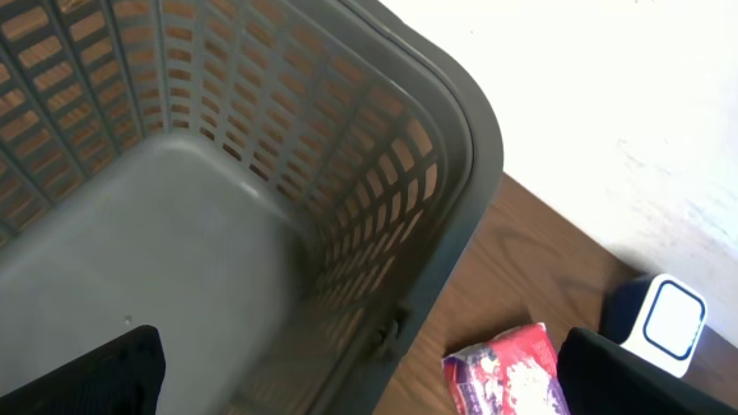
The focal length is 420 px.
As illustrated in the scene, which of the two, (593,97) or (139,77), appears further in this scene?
(593,97)

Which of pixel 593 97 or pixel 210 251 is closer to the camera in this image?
pixel 210 251

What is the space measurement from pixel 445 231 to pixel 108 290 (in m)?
0.327

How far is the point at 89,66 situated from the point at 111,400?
32.0cm

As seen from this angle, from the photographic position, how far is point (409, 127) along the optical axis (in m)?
0.289

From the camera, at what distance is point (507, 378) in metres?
0.434

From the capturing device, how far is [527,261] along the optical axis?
0.586 m

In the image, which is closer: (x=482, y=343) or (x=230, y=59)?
(x=230, y=59)

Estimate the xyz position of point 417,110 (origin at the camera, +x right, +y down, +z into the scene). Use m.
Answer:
(0.032, -0.065, 0.277)

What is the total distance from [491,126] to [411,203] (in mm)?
80

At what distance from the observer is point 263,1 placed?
28.2 cm

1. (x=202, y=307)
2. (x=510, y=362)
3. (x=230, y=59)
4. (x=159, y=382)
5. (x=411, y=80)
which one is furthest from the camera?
(x=510, y=362)

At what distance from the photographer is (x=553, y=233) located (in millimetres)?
626

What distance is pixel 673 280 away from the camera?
0.538 meters

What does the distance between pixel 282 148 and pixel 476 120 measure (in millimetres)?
207

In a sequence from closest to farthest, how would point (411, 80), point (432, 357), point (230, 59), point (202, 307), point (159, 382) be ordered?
1. point (159, 382)
2. point (411, 80)
3. point (230, 59)
4. point (202, 307)
5. point (432, 357)

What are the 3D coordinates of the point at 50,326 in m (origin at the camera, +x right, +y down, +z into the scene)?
(-0.275, 0.103, 0.348)

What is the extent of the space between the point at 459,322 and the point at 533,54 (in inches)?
13.16

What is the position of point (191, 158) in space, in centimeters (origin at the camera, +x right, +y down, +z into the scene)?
(-19.6, -5.4, 45.1)

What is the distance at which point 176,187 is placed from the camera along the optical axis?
0.433 m

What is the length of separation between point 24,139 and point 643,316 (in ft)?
2.180

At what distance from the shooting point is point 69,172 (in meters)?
0.356

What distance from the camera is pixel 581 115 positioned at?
513mm
